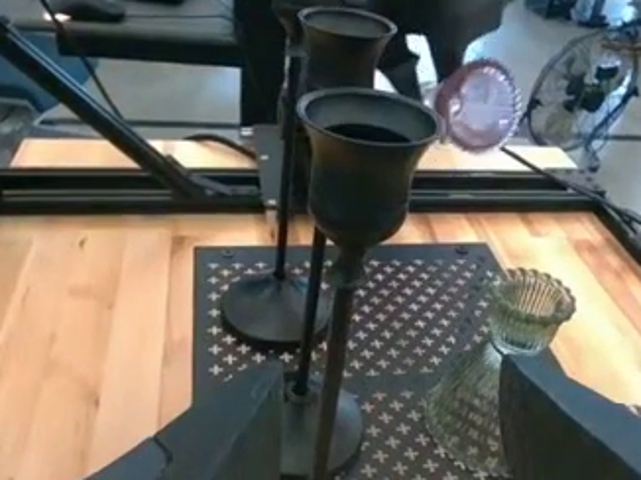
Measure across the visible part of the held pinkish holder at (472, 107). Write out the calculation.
Real span ≈ 6.7 cm
Opposite edges: (462, 66), (495, 146)
Span in the image = √((495 - 462)² + (146 - 66)²) = 87 px
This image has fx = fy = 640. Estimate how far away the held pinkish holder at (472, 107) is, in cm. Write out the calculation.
Depth = focal length × real span / span in the image = 640 × 6.7 / 87 = 49.3 cm
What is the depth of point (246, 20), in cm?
102.1
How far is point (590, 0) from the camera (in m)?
4.597
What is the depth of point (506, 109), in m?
0.495
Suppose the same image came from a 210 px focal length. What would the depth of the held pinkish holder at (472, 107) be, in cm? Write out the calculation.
Depth = focal length × real span / span in the image = 210 × 6.7 / 87 = 16.2 cm
